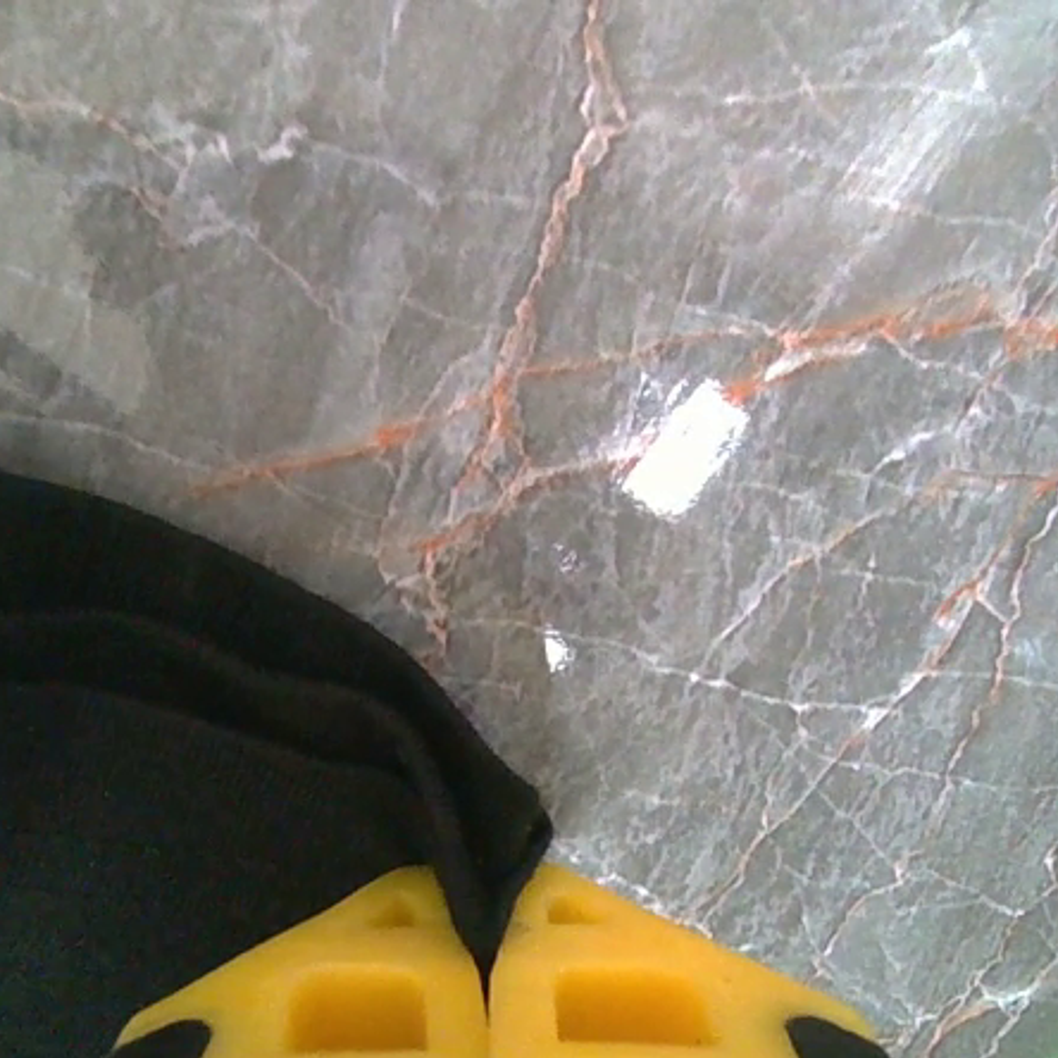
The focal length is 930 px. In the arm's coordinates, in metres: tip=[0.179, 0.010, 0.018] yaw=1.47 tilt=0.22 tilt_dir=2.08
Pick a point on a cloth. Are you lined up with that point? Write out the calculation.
Cloth: at (51, 751)
Spot straight below the gripper: (482, 861)
Error right in the image ≈ -0.041 m
Error up in the image ≈ 0.019 m
Image right, in the arm's axes = (cos(yaw), sin(yaw)) = (cos(1.47), sin(1.47)) = (0.101, 0.995)
Image up, in the arm's axes = (-sin(yaw), cos(yaw)) = (-0.995, 0.101)
Move = error right × image right + error up × image up = -0.041 × (0.101, 0.995) + 0.019 × (-0.995, 0.101) = (-0.023, -0.039) m
Goal = tip + move = (0.179, 0.010) + (-0.023, -0.039) = (0.156, -0.029) m
Length of the move = √((-0.023)² + (-0.039)²) = 0.045 m
Lined up (within 0.02 m)? 0.045 ≥ 0.02, so no
